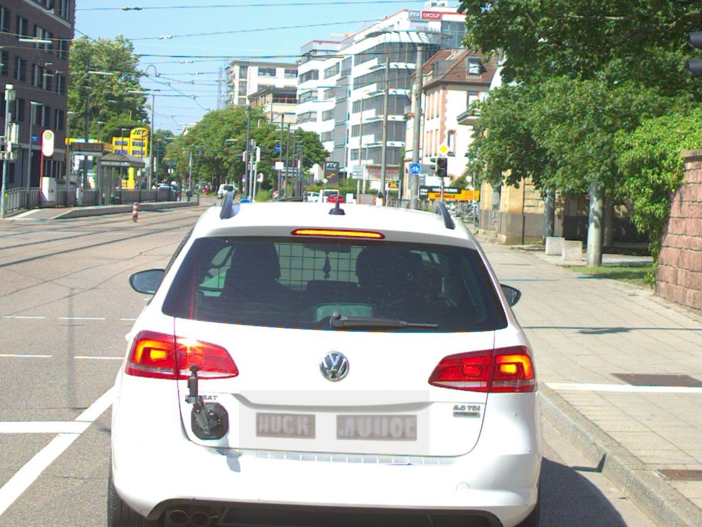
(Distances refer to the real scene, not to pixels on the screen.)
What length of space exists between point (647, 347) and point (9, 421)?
8.96 m

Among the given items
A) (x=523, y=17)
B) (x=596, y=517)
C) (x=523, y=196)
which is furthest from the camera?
(x=523, y=196)

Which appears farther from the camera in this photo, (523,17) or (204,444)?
(523,17)

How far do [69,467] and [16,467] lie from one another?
0.91 ft

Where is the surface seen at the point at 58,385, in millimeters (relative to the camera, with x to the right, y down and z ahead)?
(-2129, 884, 14031)

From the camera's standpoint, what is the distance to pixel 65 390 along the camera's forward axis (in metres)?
13.8

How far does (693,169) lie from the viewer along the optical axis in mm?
25300

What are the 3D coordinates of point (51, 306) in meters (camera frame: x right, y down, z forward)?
(-3.55, 0.50, 22.82)

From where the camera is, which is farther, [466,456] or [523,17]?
[523,17]

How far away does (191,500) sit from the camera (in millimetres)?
7117

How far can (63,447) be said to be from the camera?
1083 centimetres

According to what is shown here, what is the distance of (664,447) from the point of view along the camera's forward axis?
1098 cm

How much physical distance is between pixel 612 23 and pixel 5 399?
21.7 m

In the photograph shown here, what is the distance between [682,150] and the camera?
25427 mm

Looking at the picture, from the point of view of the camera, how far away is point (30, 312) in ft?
70.2

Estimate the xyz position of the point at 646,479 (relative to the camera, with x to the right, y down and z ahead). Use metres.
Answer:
(1.50, 1.09, 9.77)

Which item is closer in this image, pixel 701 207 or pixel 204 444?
pixel 204 444

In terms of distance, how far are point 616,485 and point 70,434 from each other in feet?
10.7

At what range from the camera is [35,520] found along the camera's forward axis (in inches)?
341

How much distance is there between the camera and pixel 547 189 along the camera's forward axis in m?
63.0

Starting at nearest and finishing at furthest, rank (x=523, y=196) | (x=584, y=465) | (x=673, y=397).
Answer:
1. (x=584, y=465)
2. (x=673, y=397)
3. (x=523, y=196)

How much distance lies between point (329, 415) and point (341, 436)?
89 millimetres

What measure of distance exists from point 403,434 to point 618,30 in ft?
88.7
